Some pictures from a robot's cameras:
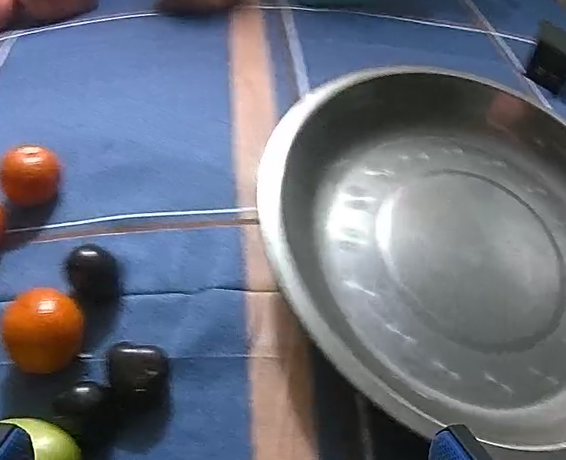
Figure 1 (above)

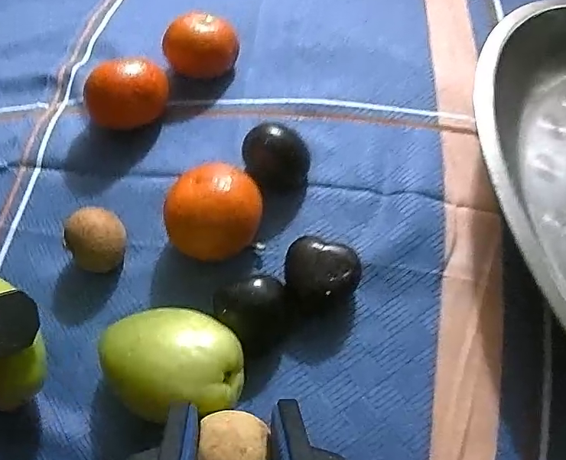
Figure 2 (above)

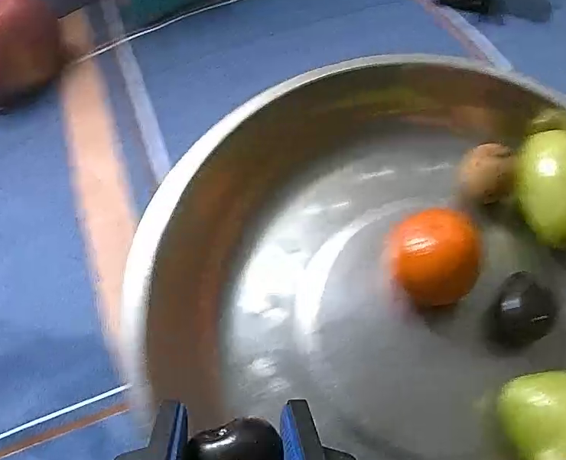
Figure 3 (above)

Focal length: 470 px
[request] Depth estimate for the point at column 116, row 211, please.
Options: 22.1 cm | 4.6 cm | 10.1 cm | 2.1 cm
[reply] 22.1 cm
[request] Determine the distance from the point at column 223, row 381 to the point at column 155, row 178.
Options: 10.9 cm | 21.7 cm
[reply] 10.9 cm
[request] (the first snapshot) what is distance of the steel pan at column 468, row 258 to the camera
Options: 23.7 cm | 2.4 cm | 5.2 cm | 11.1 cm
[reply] 23.7 cm
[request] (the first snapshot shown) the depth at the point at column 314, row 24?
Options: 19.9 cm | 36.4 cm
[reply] 36.4 cm
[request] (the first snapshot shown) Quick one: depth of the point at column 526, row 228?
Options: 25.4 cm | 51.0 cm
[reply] 25.4 cm
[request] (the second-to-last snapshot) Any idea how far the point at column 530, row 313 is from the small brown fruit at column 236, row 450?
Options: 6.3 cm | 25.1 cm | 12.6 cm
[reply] 12.6 cm
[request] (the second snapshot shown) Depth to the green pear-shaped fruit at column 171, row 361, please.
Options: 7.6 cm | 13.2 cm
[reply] 13.2 cm
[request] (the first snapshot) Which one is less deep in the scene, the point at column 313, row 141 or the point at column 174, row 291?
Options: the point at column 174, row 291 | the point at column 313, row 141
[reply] the point at column 174, row 291
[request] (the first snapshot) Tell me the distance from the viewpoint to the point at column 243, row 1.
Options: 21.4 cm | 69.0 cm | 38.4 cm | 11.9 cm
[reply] 38.4 cm
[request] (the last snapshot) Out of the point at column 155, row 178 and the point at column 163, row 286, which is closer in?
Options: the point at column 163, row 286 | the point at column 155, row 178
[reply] the point at column 163, row 286
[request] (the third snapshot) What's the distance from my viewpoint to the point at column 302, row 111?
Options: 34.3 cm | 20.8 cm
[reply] 20.8 cm
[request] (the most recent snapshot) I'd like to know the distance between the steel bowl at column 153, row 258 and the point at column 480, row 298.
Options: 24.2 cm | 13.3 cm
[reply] 13.3 cm
